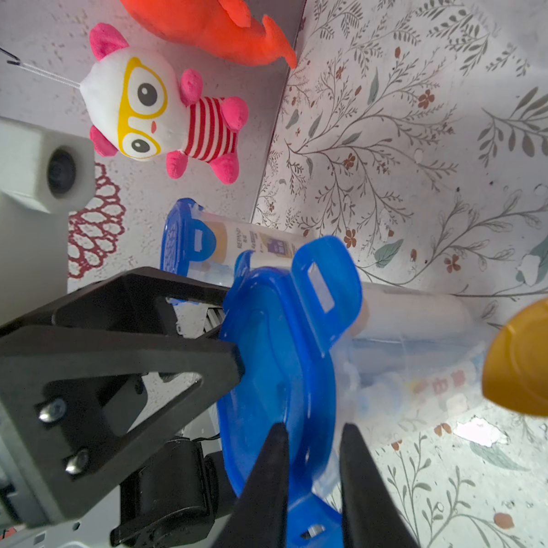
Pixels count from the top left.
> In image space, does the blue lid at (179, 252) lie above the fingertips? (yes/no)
Yes.
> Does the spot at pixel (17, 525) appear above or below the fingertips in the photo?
In the photo, the spot at pixel (17, 525) is below the fingertips.
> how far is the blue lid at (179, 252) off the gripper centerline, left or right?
Probably 4.4 inches left.
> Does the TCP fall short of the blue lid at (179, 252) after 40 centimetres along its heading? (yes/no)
no
